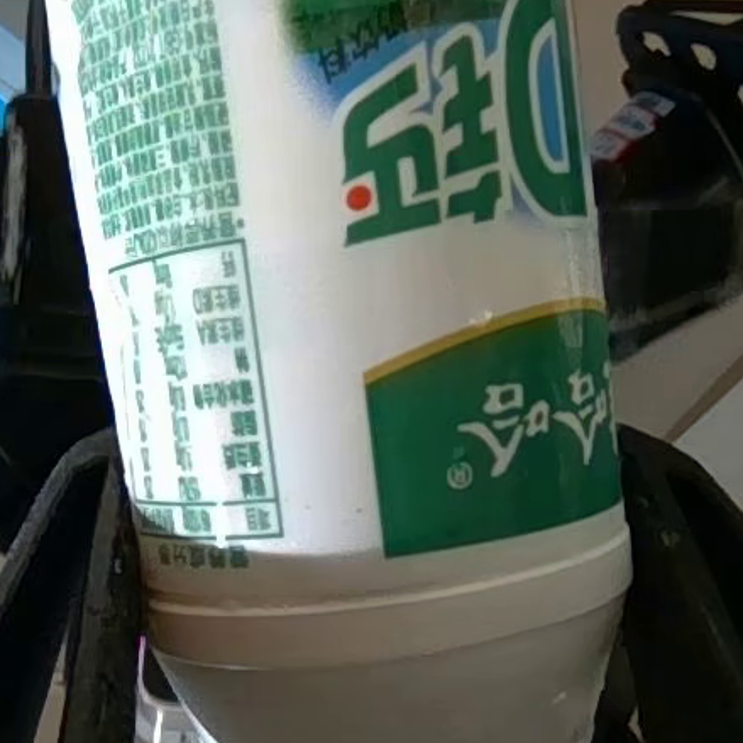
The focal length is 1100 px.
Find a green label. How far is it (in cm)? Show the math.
Pixel: (491, 420)
Edges: (477, 329), (512, 535)
Size in pixels = √((512 − 477)² + (535 − 329)²) = 209 px
Physical size ≈ 1.7 cm
Depth = focal length × physical size ÷ size in pixels = 1100 × 1.7 ÷ 209 = 8.9 cm
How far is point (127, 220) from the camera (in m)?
0.092
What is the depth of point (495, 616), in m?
0.088
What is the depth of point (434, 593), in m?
0.087
